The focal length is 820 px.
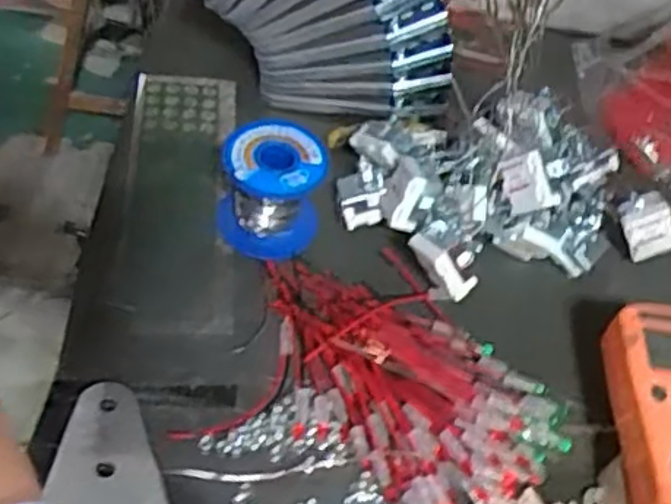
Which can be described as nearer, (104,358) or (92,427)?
(92,427)

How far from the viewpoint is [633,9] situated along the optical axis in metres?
0.721

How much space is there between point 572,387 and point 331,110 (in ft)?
0.853

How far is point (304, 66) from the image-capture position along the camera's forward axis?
575 mm

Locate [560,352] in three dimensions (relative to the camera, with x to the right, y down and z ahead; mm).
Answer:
(144, 65, 519)

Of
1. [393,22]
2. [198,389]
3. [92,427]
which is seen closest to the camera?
[92,427]

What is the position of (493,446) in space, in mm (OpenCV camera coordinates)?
(86, 106, 447)

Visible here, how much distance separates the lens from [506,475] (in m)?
0.443

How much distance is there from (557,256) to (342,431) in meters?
0.183

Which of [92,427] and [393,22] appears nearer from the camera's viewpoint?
[92,427]

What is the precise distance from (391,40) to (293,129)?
4.02 inches

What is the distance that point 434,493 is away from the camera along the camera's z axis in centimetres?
43.3

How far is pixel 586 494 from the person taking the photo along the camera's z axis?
45.1 centimetres

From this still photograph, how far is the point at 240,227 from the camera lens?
51.9 centimetres

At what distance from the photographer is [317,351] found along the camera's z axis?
1.549 ft

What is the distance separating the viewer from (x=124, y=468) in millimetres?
404

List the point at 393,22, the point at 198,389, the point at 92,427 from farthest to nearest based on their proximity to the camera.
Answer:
the point at 393,22 → the point at 198,389 → the point at 92,427

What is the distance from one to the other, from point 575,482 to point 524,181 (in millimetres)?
178

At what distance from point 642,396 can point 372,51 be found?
28.5 centimetres

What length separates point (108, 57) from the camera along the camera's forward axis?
171.8 centimetres

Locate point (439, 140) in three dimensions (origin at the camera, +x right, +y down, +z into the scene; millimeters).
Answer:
(71, -76, 554)

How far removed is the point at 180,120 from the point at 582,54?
1.036ft
